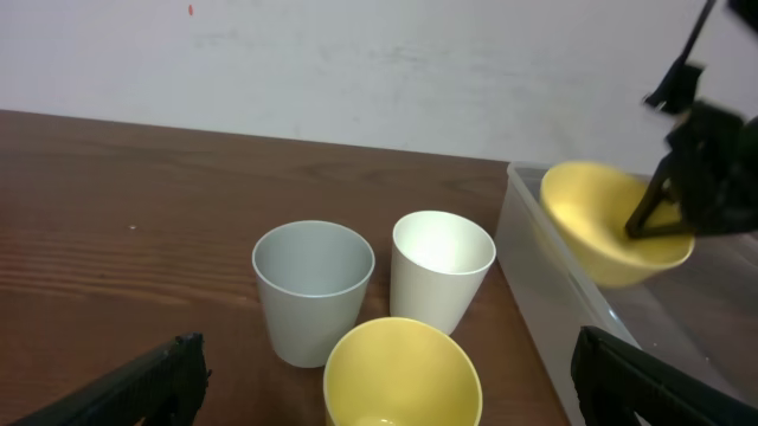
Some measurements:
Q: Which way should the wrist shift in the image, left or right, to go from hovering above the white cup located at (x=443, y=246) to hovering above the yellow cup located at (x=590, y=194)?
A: Right
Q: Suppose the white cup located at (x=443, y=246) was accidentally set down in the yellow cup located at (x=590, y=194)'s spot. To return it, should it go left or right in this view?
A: Left
